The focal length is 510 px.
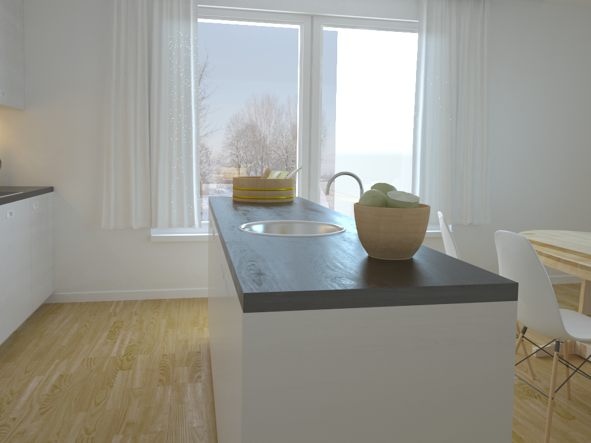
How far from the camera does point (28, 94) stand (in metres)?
3.99

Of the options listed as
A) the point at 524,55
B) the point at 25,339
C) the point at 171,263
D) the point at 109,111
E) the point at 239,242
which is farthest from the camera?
the point at 524,55

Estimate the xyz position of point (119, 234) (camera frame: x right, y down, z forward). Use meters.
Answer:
(-1.46, 0.11, 4.26)

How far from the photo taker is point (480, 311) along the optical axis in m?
1.12

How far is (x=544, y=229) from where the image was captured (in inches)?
198

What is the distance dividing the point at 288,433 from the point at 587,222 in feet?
16.5

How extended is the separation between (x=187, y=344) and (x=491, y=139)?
3.32 meters

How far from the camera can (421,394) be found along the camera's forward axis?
1116 mm

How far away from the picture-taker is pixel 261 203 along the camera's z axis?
9.54 feet

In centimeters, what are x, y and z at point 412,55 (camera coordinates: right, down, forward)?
(108, -153, 465)

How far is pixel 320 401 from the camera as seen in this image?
107 centimetres

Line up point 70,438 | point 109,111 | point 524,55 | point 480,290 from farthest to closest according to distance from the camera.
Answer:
1. point 524,55
2. point 109,111
3. point 70,438
4. point 480,290

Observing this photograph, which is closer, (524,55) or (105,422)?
(105,422)

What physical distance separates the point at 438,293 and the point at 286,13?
12.5ft

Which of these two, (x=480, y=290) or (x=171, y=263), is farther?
(x=171, y=263)

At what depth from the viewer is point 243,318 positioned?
102 centimetres

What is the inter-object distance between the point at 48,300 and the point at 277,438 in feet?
12.2

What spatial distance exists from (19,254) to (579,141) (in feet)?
16.3

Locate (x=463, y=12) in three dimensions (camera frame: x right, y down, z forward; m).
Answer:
(1.53, -1.90, 4.54)

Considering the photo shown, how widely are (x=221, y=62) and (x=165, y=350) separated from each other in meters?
2.43

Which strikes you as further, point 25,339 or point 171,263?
point 171,263

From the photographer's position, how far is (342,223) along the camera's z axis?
6.87 ft

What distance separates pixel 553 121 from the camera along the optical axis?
4913 millimetres
